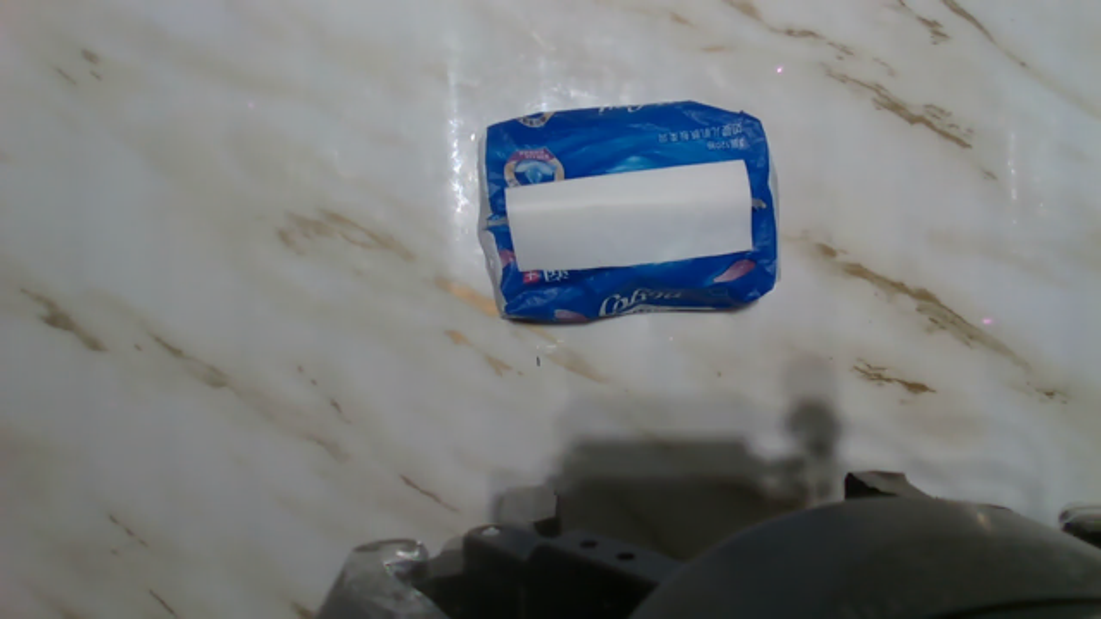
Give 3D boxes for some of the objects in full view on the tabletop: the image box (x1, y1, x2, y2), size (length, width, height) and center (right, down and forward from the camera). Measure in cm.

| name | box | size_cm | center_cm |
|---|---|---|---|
| blue tissue packet | [480, 101, 778, 323] | [14.3, 10.6, 4.5] | [3.8, -5.0, 40.2] |

